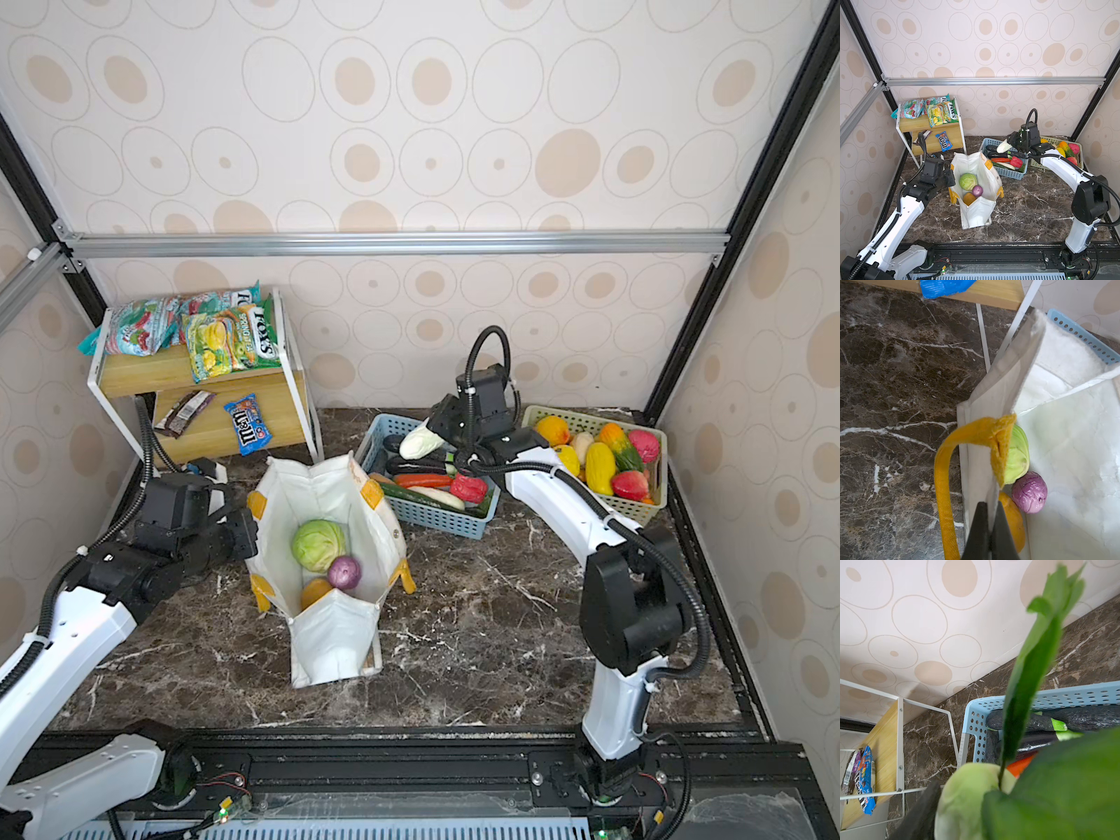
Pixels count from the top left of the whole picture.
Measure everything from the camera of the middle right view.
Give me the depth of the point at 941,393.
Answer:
31.9 cm
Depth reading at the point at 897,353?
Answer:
31.6 cm
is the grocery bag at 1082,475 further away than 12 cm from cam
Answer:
Yes
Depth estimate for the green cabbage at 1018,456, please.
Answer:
23.3 cm
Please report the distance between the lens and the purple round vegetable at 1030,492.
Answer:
24.6 cm
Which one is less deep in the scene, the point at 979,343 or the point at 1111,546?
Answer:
The point at 1111,546
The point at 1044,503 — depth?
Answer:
26.3 cm
